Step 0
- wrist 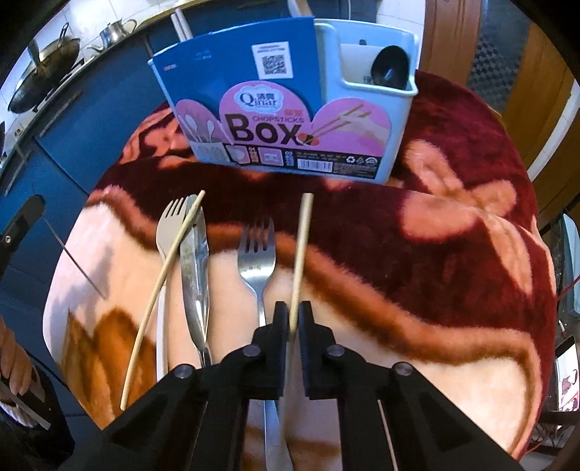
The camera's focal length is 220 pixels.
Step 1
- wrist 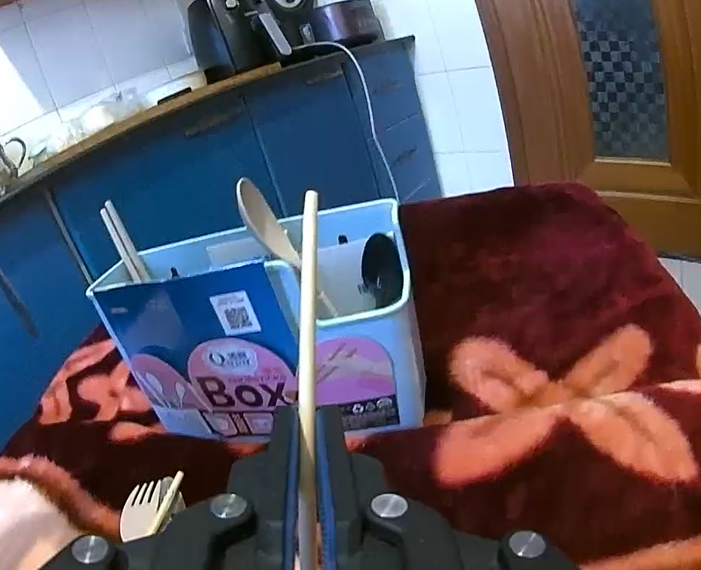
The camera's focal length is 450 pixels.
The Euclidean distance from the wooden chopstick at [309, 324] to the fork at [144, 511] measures 0.187 m.
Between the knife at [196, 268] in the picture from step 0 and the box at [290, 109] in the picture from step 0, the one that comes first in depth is the box.
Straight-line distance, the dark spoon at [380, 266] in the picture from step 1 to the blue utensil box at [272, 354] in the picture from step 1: 0.079 m.
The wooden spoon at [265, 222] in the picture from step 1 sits 0.249 m from the camera.
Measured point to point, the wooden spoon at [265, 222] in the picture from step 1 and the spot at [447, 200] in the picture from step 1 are 0.314 m apart.
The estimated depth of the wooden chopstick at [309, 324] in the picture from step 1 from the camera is 0.127 m.
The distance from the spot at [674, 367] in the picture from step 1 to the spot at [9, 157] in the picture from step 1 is 1.257 m.
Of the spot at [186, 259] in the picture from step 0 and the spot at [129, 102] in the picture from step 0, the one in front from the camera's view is the spot at [186, 259] in the picture from step 0.
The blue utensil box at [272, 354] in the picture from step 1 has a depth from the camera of 0.225 m.
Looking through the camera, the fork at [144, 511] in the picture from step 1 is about 0.219 m away.
